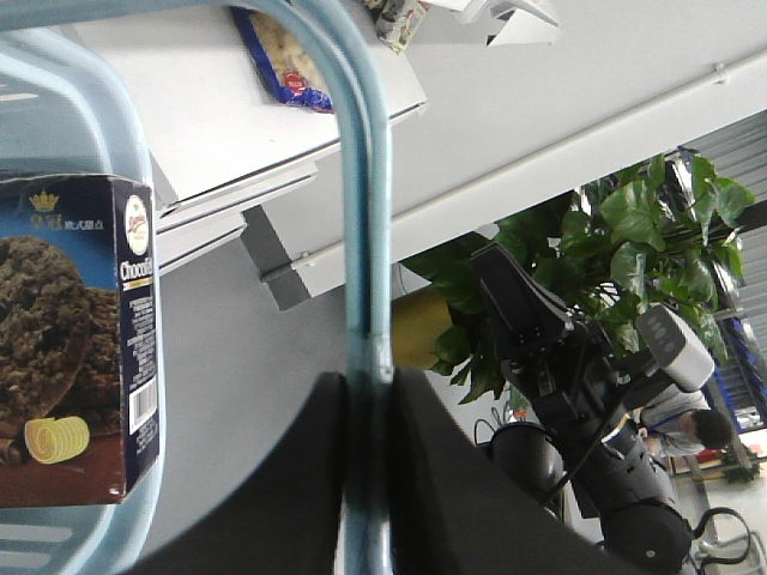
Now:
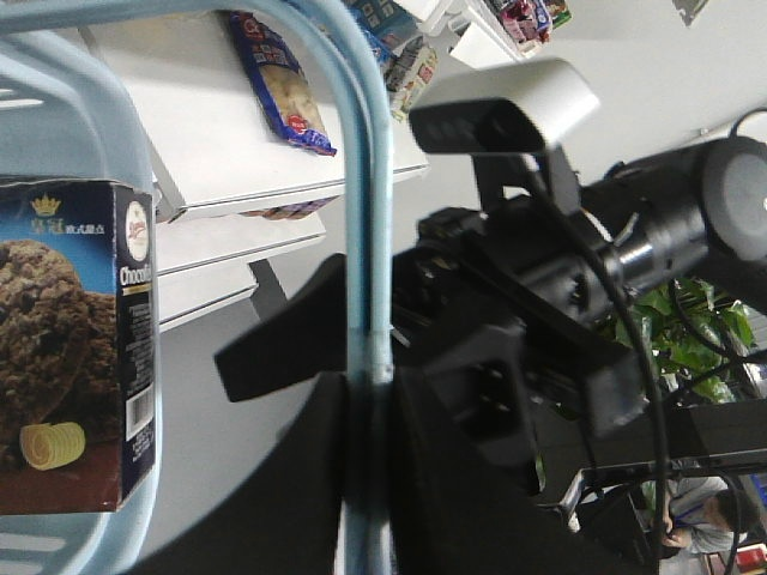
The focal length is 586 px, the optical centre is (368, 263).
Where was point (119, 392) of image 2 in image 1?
moved
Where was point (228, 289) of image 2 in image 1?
[219, 232]
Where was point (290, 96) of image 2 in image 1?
[285, 48]
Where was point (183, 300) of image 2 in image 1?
[170, 248]
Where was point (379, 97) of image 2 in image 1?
moved
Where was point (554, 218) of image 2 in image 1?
moved
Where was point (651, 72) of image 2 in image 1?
[670, 0]
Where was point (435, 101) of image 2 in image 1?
moved
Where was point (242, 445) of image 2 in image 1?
[237, 384]
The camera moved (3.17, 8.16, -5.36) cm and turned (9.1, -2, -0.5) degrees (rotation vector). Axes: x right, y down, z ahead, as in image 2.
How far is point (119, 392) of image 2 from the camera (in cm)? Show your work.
Match in image 1: it moved, so can't triangulate
Depth ≈ 22.2 cm
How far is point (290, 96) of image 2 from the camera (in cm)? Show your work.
Match in image 1: (285, 48)
Lens distortion: small
Corrected for the turn = (285, 48) rotated by (-9.1, 2, 0.5) degrees = (310, 149)
Shift in y = 149 - 96 = 53 px
Pixels from centre = 149 - 263 = -114 px
Depth = (focal length · move down - pixels from centre · move ahead) / shift = (586 · 8.16 - (-114) · (-5.36)) / 53 = (4781.76 - 611.04) / 53 = 4170.72 / 53 = 78.7 cm
